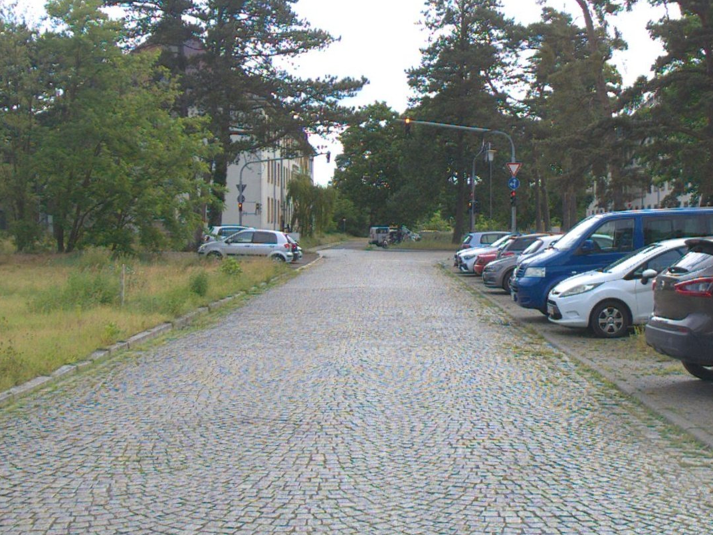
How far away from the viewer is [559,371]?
12.8 m

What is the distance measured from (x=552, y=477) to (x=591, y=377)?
18.2ft

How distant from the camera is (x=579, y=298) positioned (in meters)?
16.8

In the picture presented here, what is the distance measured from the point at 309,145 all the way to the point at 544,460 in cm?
5271

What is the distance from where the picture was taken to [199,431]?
8447 millimetres

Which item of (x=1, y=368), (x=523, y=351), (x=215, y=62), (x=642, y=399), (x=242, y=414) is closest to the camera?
(x=242, y=414)

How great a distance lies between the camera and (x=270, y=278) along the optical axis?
32.3m

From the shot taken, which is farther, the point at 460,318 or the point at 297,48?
the point at 297,48

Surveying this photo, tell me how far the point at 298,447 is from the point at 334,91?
5678 cm

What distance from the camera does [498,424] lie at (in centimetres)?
855

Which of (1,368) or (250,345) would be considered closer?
(1,368)

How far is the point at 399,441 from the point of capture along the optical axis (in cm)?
795

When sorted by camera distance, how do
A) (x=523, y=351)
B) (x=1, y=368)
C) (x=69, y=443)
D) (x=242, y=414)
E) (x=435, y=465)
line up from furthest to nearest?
1. (x=523, y=351)
2. (x=1, y=368)
3. (x=242, y=414)
4. (x=69, y=443)
5. (x=435, y=465)

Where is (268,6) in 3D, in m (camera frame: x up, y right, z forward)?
(14.09, -5.03, 60.52)

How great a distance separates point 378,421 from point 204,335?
27.5ft

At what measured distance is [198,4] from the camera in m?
66.7

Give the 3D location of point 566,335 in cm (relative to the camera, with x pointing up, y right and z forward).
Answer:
(-102, 330, 1684)

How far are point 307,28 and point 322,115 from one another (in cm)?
715

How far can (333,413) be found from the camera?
9.18 m

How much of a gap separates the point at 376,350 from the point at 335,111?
48.0 meters

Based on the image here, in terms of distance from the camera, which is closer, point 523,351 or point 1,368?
point 1,368

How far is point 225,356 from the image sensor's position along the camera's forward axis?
44.6 feet

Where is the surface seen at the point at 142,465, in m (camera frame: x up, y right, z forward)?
(-1.27, -1.44, 7.32)
